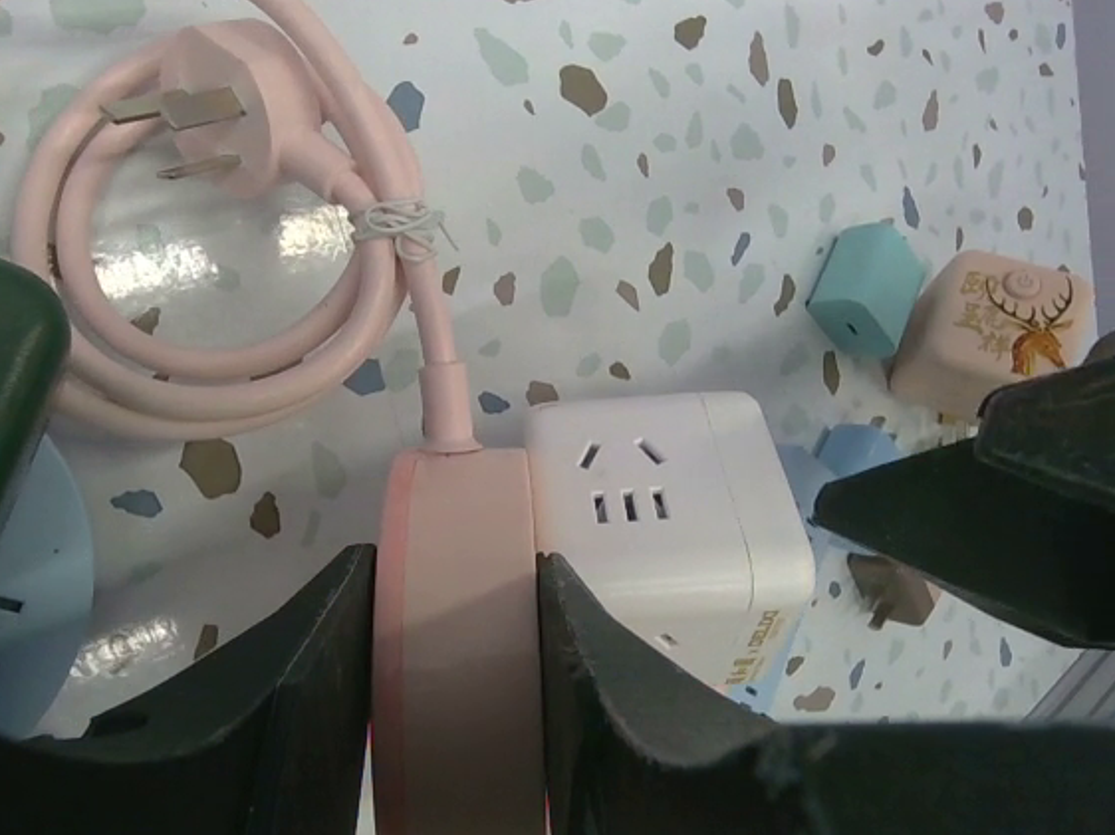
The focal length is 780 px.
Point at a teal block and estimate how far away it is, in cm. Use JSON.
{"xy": [864, 300], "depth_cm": 32.8}
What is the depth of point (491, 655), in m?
0.128
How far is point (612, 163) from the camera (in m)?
0.276
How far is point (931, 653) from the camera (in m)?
0.415
